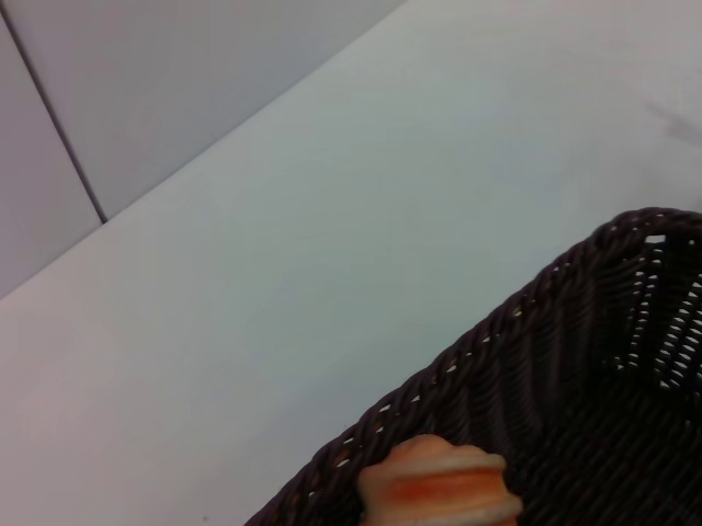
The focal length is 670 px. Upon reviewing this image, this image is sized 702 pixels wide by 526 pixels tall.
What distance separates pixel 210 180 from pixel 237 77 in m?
0.08

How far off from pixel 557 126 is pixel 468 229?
4.32 inches

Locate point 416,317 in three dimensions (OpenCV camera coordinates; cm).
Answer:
(4.3, 3.1, 40.0)

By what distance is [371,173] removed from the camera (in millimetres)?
471

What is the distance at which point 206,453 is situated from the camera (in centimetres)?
36.6

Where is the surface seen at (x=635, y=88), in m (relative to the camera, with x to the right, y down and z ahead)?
(0.210, -0.128, 0.485)

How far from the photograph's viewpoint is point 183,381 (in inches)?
15.70

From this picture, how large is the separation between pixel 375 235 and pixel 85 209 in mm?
203

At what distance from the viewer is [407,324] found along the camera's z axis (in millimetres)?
398

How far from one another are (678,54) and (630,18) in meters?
0.06

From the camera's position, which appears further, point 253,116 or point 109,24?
point 253,116

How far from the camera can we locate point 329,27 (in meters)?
0.50

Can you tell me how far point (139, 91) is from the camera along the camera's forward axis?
418 mm

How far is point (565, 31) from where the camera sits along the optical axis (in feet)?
1.75

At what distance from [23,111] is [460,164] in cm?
27.3

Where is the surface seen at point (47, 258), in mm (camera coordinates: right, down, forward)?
(-208, -6, 473)

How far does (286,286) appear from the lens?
16.84 inches

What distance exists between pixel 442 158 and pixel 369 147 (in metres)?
0.06

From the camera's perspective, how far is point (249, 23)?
44.4 cm
